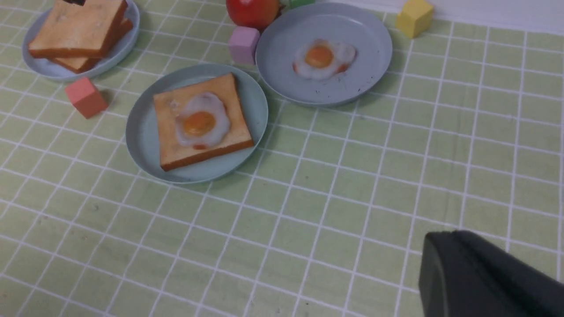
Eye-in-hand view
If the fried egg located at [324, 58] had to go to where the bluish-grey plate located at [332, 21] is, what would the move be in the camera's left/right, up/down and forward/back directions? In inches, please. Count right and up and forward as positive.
1, 3, 2
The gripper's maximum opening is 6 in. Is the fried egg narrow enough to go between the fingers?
yes
